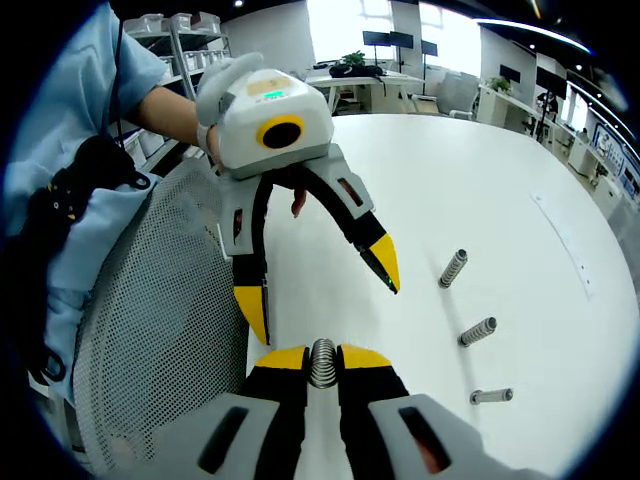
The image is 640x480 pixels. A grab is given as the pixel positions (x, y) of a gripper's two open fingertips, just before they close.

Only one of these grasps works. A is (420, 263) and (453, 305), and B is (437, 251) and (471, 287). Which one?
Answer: B

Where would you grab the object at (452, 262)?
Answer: [[444, 262], [461, 278]]

